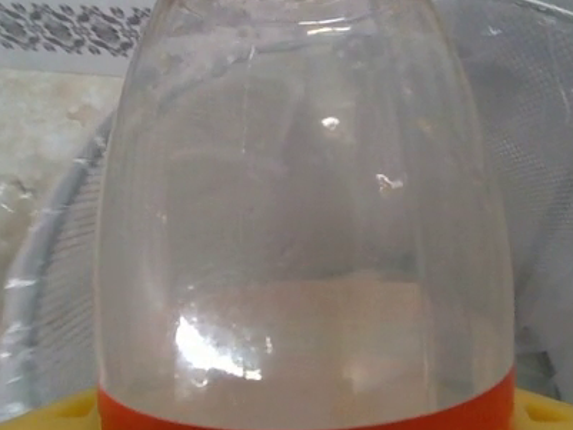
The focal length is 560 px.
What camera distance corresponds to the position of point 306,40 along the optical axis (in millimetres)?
74

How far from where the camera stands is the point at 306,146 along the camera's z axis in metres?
0.067

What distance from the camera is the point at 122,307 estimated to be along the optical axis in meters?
0.068

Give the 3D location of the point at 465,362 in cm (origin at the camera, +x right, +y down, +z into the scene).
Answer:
(2.0, 1.6, 6.2)

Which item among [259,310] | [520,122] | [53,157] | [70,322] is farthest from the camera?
[53,157]

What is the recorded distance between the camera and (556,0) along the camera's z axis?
21.5cm

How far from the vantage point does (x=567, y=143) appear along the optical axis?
0.855 ft

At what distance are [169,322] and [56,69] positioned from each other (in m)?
0.689

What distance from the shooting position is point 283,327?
0.060 m

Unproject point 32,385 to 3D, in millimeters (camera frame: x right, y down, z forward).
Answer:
(-84, 56, 191)

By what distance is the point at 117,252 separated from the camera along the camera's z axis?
7.1 cm

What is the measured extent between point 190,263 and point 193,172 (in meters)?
0.012

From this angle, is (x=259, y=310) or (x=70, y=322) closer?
(x=259, y=310)

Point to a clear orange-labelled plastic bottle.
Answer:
[306,213]

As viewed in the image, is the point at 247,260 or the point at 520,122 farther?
the point at 520,122

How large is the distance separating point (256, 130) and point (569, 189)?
0.258 m

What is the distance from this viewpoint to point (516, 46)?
0.240 metres

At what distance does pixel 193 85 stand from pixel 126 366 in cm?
3.6
